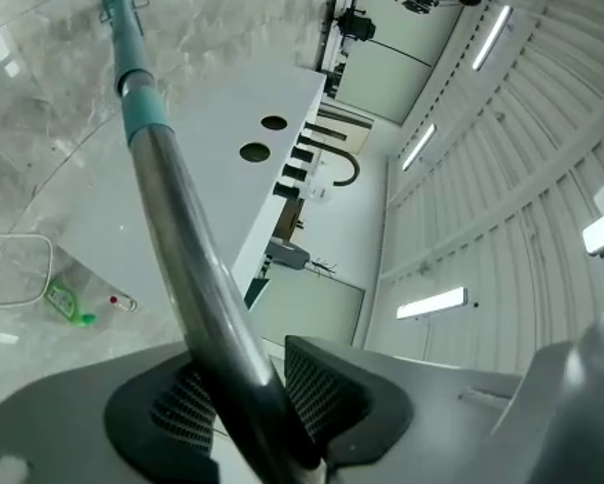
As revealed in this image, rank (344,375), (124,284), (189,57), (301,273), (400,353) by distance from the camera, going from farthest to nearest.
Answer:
(301,273)
(400,353)
(189,57)
(124,284)
(344,375)

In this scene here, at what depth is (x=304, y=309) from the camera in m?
3.85

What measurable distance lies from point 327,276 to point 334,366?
4195 mm

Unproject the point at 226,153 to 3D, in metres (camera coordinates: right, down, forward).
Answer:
(-0.250, -0.309, 0.650)

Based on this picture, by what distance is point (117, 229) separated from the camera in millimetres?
448

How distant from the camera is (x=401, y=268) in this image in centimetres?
363.6

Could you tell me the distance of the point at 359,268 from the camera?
4424 millimetres

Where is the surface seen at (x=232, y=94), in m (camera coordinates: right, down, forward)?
(-0.299, -0.703, 0.816)

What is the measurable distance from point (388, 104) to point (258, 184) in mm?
6155

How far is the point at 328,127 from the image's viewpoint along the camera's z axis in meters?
5.25

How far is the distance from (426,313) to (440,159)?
2996mm

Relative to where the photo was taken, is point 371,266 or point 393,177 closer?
point 371,266

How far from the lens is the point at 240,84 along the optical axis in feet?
2.85

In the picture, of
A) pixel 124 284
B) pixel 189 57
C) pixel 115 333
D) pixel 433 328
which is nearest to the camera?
pixel 124 284

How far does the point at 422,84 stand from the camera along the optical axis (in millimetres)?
4353

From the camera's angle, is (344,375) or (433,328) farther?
(433,328)

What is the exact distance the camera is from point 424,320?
2.86m

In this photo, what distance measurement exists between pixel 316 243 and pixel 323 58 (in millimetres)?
4389

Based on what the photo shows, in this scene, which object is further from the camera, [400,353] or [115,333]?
[400,353]

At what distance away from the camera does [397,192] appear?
15.896ft

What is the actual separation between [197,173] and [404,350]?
356.8 centimetres

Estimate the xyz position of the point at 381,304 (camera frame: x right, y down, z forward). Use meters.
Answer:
(1.603, 1.222, 4.090)

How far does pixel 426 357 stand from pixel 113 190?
3492 mm
